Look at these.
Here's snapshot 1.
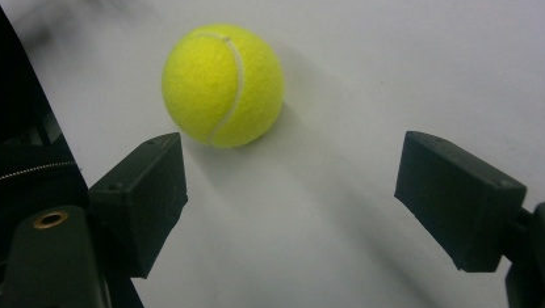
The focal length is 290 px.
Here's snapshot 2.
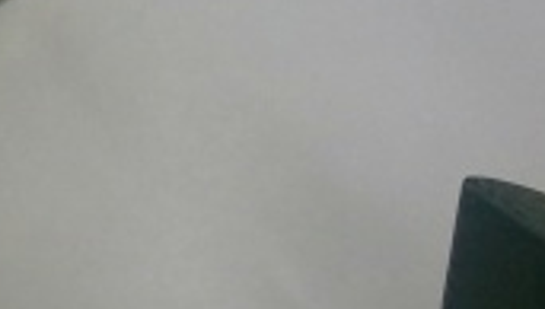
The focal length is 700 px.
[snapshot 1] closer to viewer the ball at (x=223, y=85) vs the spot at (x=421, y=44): The ball at (x=223, y=85)
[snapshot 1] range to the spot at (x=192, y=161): 0.19 m
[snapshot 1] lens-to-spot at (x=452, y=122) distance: 0.15 m
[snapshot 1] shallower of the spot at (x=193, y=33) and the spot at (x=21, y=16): The spot at (x=193, y=33)
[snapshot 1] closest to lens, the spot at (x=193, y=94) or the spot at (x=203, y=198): The spot at (x=193, y=94)
